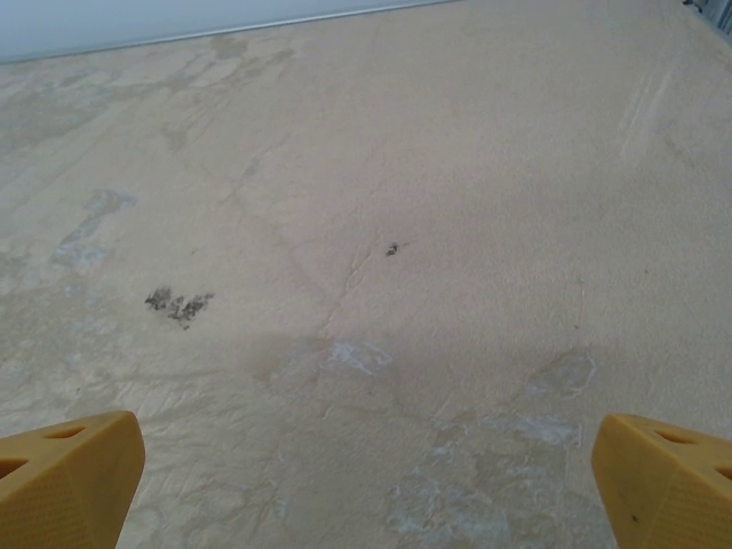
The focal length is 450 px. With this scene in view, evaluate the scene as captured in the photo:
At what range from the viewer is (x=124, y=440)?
89 mm

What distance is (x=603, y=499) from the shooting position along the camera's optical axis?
9.2 centimetres

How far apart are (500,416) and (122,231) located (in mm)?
206

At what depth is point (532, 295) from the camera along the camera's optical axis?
18.5 centimetres

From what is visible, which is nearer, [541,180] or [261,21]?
[541,180]

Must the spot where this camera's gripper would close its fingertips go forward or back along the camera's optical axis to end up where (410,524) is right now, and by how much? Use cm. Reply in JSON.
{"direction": "forward", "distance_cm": 4.5}

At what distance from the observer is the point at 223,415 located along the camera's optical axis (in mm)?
167

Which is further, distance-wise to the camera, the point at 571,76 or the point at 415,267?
the point at 571,76

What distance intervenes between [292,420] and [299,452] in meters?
0.012

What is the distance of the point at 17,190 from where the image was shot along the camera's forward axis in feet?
0.877

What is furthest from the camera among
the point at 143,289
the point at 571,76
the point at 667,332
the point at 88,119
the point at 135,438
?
the point at 88,119

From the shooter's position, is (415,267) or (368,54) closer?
(415,267)

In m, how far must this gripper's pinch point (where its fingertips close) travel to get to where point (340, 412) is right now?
0.072

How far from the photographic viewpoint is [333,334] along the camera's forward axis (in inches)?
7.23

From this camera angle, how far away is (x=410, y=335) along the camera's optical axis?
0.180m

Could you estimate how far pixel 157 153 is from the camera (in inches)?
10.79

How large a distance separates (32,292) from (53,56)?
0.274 meters

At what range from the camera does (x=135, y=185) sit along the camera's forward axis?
10.13 inches

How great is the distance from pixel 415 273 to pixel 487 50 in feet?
0.650

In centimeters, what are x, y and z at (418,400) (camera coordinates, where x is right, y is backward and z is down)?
(1.8, -16.3, 4.7)

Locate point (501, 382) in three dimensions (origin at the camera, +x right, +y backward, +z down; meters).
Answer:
(0.049, -0.164, 0.040)

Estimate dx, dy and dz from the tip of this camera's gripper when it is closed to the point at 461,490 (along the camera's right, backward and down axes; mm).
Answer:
(29, -50, 34)

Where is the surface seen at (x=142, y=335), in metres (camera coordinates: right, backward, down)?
(-0.098, -0.193, 0.027)

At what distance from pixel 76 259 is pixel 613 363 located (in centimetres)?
25.0

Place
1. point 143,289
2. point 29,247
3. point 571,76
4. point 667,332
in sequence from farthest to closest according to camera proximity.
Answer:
point 571,76, point 29,247, point 143,289, point 667,332

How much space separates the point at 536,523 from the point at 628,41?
1.005ft

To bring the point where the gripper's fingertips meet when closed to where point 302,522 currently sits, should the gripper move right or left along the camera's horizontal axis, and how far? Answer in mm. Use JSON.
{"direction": "left", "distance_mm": 22}
